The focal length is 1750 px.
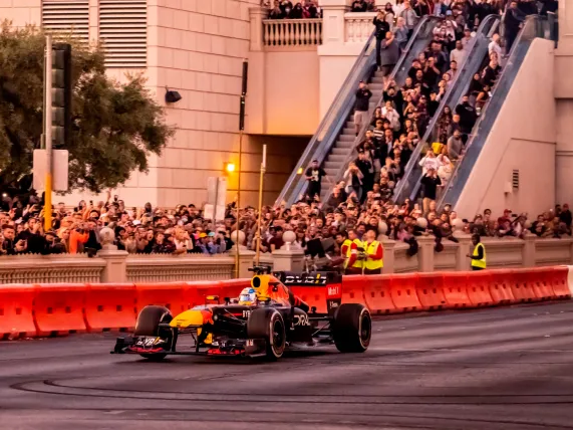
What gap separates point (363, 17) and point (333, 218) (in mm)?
14275

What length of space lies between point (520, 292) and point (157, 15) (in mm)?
15659

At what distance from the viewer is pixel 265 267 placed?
2223cm

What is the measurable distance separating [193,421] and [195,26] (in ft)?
122

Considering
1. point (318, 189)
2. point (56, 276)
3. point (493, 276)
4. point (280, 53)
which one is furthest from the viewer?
point (280, 53)

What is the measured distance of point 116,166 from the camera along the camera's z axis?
143 feet

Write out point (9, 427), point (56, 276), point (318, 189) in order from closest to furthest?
point (9, 427)
point (56, 276)
point (318, 189)

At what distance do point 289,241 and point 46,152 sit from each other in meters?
6.59

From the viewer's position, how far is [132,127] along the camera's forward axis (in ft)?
146

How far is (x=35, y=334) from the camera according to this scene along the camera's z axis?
25.6m

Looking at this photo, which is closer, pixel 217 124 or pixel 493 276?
pixel 493 276

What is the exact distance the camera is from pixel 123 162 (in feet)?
144

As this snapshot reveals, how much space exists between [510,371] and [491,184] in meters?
26.0

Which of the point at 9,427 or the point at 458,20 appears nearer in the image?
the point at 9,427

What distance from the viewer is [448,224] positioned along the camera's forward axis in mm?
40668

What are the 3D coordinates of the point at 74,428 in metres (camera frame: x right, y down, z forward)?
(-1.67, 1.68, 13.78)

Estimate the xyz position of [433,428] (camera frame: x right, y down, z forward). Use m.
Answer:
(1.17, 1.70, 13.98)

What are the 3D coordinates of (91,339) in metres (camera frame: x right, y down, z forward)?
(-2.82, 1.80, 25.40)

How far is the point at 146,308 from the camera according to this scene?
69.1 ft

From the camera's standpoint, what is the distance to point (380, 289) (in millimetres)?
34100

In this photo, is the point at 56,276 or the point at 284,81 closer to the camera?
the point at 56,276

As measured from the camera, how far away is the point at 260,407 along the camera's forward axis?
15.5 meters

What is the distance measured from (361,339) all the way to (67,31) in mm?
26789
